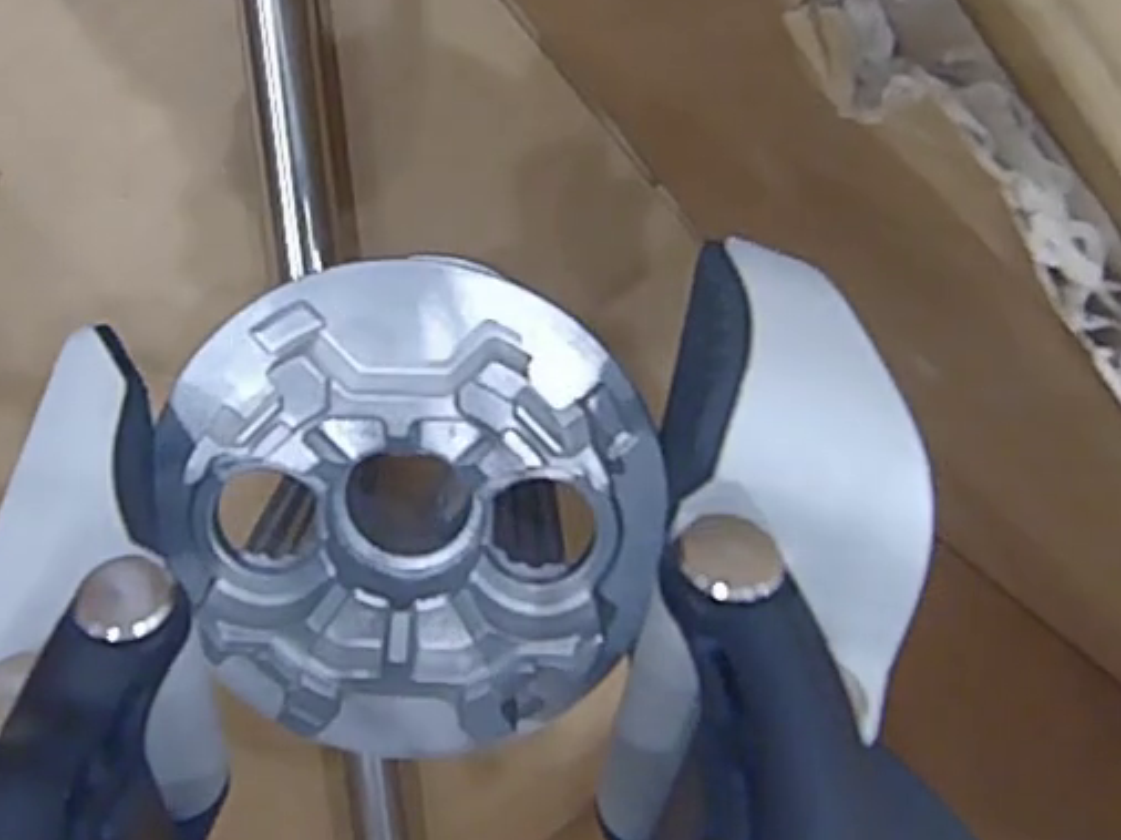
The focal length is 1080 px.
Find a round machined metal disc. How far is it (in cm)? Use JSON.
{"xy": [424, 608], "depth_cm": 11.1}
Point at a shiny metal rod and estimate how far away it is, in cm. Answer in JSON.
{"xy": [284, 38], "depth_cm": 21.7}
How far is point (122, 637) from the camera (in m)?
0.08
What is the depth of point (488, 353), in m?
0.11
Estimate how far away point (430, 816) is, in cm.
26.6
